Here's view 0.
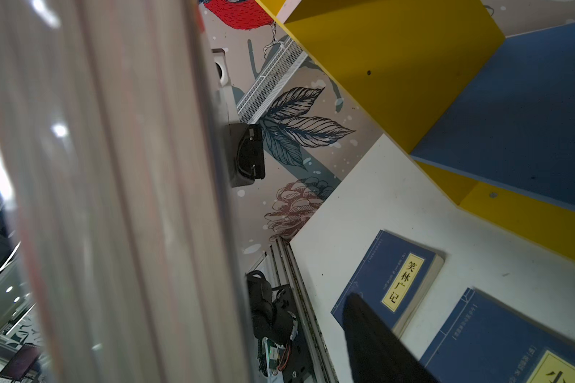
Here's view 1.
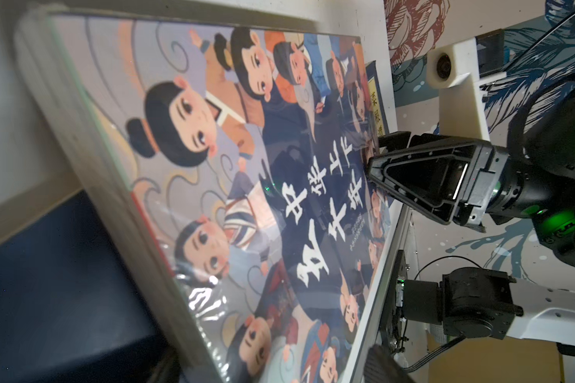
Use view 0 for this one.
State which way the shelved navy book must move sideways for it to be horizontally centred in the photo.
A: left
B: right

A

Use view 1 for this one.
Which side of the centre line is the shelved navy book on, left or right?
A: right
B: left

B

